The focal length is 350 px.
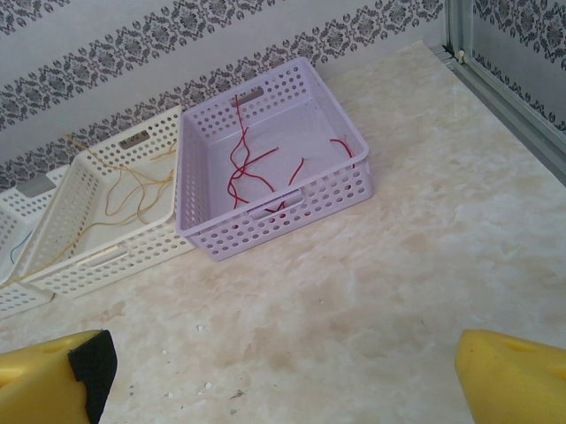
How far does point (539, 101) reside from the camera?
0.49 metres

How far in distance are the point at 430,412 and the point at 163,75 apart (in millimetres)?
696

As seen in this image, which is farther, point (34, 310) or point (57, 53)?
point (57, 53)

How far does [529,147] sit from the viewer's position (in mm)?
442

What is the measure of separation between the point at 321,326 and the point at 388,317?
0.07m

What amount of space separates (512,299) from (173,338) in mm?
370

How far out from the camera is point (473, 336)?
0.09 meters

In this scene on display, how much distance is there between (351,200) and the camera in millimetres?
451

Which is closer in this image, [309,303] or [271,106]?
[309,303]

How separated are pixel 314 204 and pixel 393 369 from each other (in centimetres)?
20.6

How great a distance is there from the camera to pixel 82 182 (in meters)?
0.70

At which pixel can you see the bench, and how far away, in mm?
(398, 266), 381 mm

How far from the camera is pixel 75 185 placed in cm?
68.0

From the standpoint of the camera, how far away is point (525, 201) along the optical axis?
37.4cm

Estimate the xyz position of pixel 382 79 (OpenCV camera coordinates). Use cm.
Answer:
(18.3, -25.2, 63.7)

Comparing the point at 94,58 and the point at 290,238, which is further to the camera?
the point at 94,58

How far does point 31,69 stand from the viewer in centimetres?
65.8

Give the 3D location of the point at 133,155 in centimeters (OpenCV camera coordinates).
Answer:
(-31.8, -12.8, 73.7)
